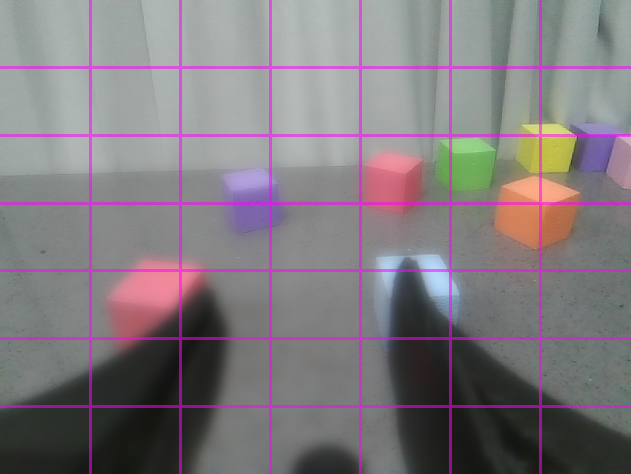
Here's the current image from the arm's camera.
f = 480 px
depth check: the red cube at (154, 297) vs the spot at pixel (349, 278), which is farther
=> That's the spot at pixel (349, 278).
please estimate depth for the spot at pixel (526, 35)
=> It's about 72.4 cm away.
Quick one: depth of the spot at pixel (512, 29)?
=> It's 72.4 cm away.
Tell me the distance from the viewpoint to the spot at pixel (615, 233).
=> Around 59.1 cm.
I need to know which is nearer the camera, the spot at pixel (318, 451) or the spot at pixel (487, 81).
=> Looks like the spot at pixel (318, 451).
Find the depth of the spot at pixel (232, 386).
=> Its depth is about 39.2 cm.
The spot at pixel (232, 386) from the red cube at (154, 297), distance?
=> Estimated: 9.6 cm.
